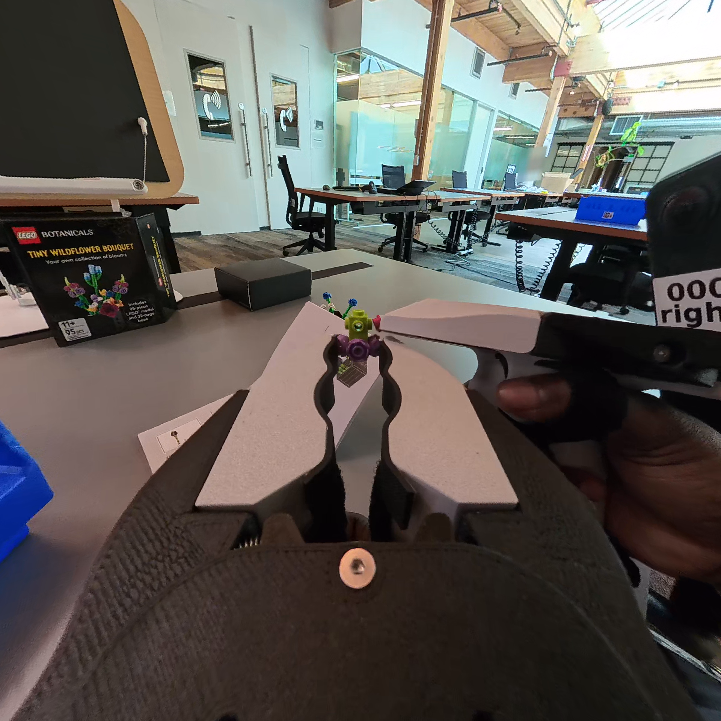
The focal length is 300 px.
i need the depth for point (695, 334)
9 centimetres

At what distance from the camera does point (153, 27) appear?
320 centimetres

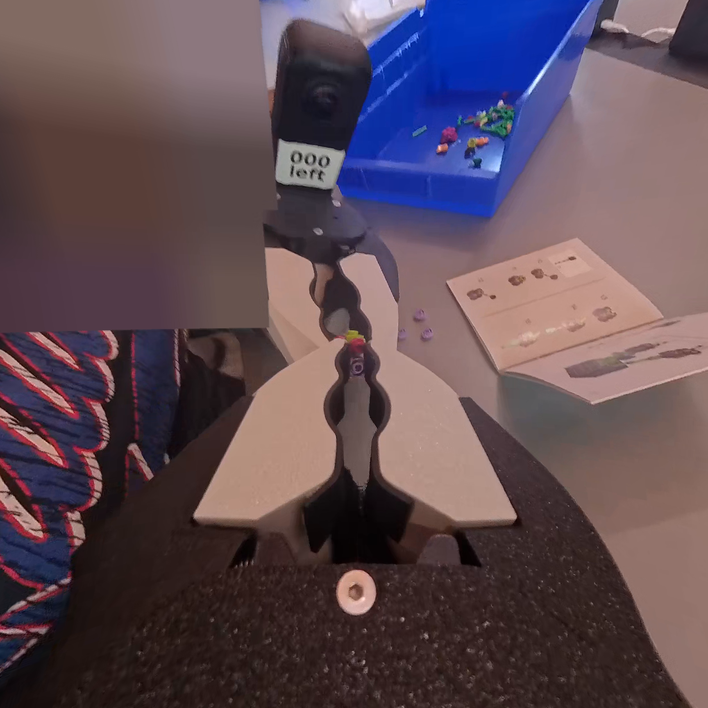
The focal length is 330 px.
i need the depth for point (597, 334)
23 centimetres

At what distance from the camera does point (578, 502) appear?
18 centimetres

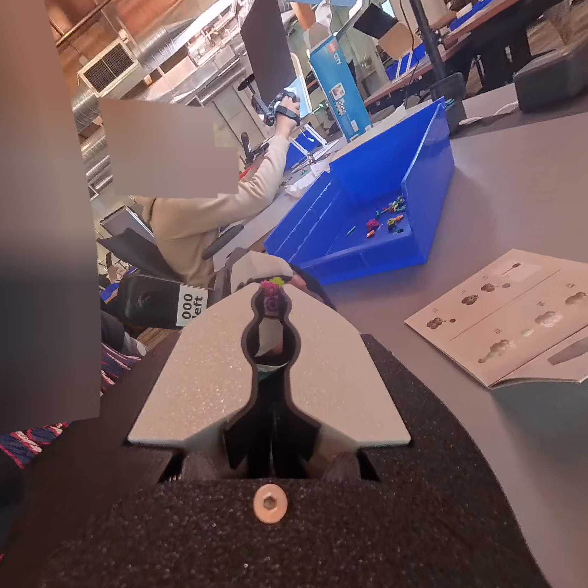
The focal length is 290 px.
i need the depth for point (417, 370)
24 centimetres

At what distance from the camera does point (401, 141) appear?
51 centimetres

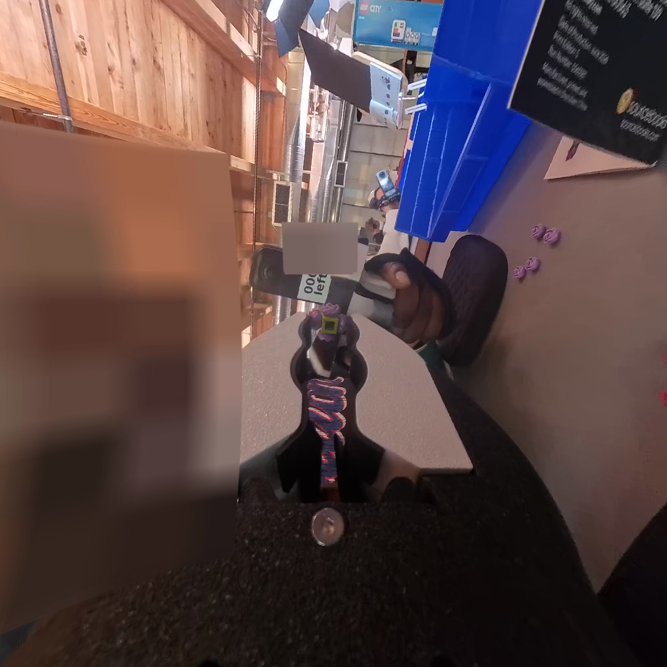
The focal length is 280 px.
i need the depth for point (20, 80)
163 centimetres

At what distance from the camera does point (295, 143) appear?
445 centimetres

